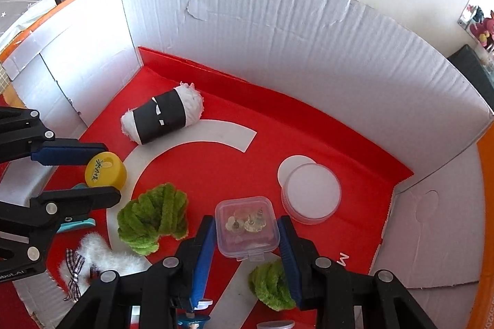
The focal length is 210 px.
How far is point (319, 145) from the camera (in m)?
0.151
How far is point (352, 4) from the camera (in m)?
0.070
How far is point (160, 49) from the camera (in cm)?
15.3
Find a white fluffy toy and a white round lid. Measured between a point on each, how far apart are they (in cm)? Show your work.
White fluffy toy: at (94, 255), depth ~ 9.8 cm
White round lid: at (312, 188), depth ~ 12.9 cm
Offset across the image ~ 14.0 cm
Depth offset = 12.9 - 9.8 = 3.1 cm
Total distance = sqrt(offset across the image**2 + depth offset**2) = sqrt(14.0**2 + 3.1**2) = 14.3 cm
